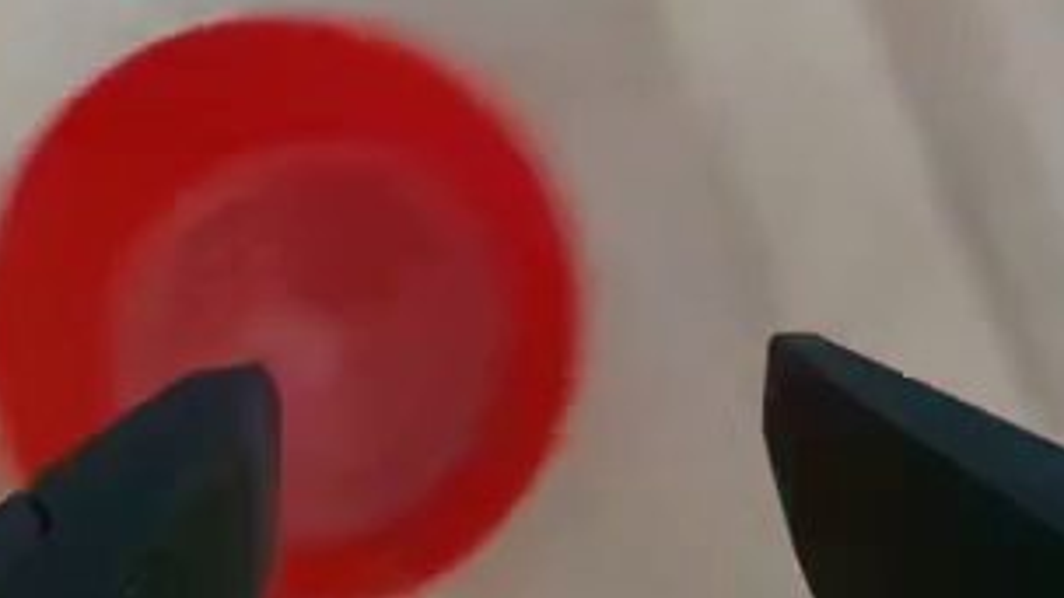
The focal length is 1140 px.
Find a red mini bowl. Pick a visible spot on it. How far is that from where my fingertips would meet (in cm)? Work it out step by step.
Where the fingertips would meet: pixel (513, 377), depth: about 11.0 cm
Red mini bowl: pixel (278, 208), depth: about 26.3 cm
Ahead = object depth - fingertip depth = 26.3 - 11.0 = 15.3 cm
Right of the fingertips: about -4.0 cm
Down from the fingertips: about -1.3 cm
Straight-line distance = sqrt(ahead^2 + right^2 + down^2) = sqrt(15.3^2 + (-4.0)^2 + (-1.3)^2) = 15.9 cm
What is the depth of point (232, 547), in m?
0.09
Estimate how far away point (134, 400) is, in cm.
25.4
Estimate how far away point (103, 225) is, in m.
0.25
